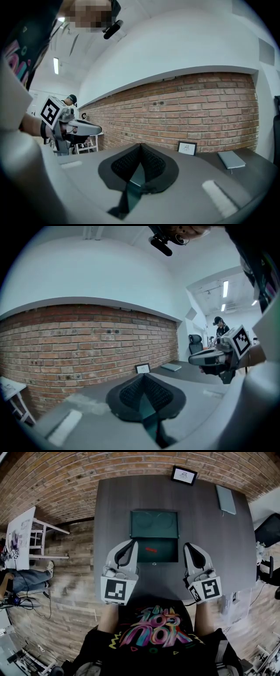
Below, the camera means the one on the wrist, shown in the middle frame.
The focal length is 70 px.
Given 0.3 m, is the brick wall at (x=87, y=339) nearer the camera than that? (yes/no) No.
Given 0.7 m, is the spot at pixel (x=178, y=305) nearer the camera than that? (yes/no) No.
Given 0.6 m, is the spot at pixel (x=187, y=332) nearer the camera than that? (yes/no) No.
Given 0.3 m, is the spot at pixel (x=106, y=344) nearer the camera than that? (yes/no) No.
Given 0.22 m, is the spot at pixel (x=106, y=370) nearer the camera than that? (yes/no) No.
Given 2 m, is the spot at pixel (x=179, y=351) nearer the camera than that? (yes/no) Yes.
